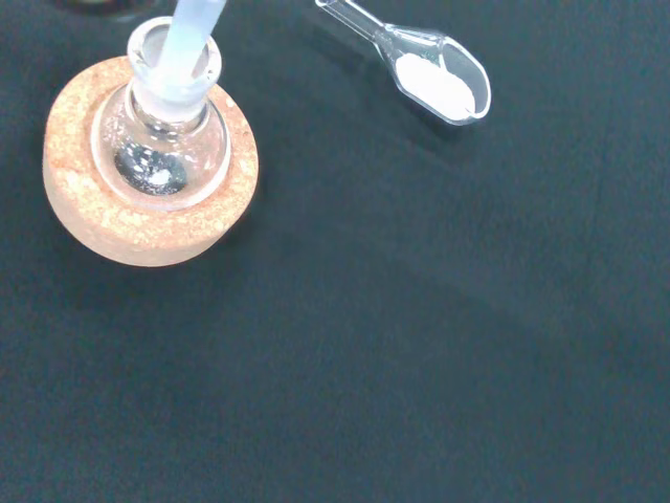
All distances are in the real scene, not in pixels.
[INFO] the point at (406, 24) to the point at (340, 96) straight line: 0.068 metres
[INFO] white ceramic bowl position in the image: white ceramic bowl not visible
